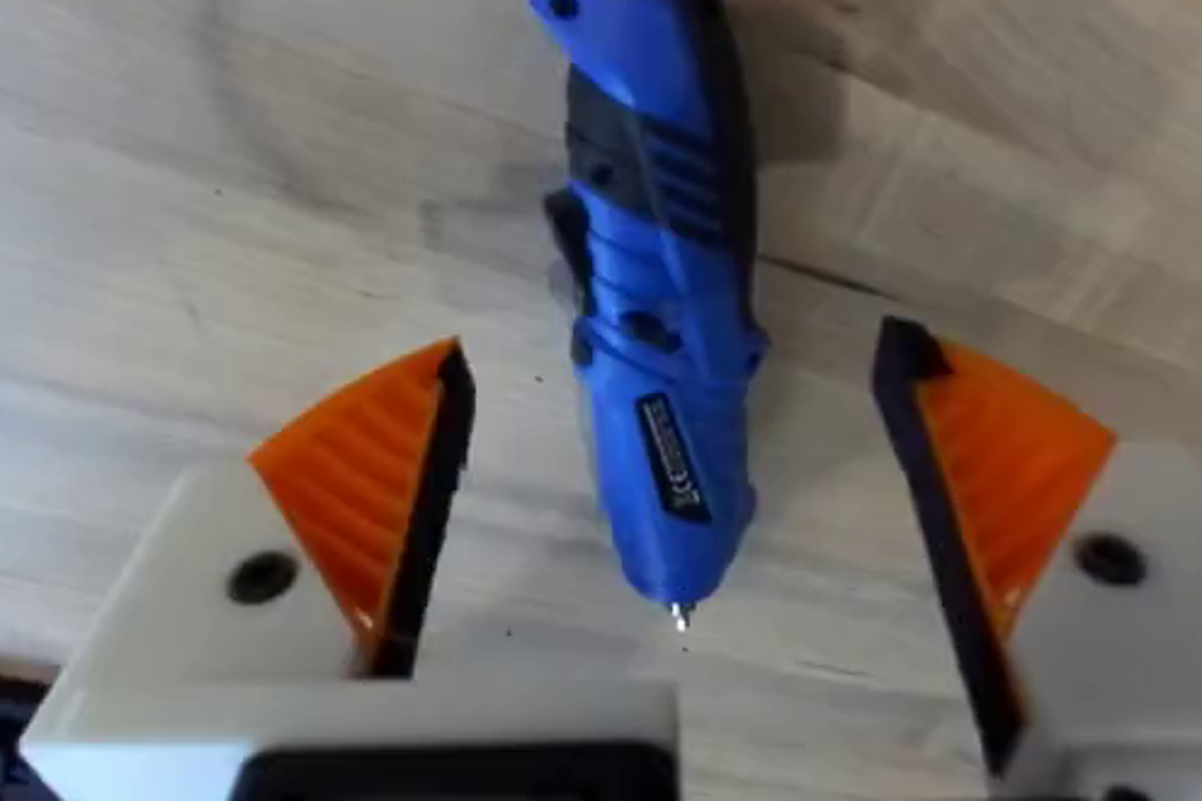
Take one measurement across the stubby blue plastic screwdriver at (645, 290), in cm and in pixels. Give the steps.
Real size: about 4.9 cm
Opposite edges: (575, 296), (752, 283)
Size in pixels = sqrt((752 - 575)^2 + (296 - 283)^2) = 177 px
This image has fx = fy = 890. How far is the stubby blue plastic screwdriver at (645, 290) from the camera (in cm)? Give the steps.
Distance = focal length * real size / size in pixels = 890 * 4.9 / 177 = 24.6 cm
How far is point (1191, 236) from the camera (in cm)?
28.9
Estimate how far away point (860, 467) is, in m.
0.32
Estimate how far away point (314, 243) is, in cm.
26.3
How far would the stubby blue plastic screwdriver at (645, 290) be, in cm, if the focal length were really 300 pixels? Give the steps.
Distance = focal length * real size / size in pixels = 300 * 4.9 / 177 = 8.3 cm
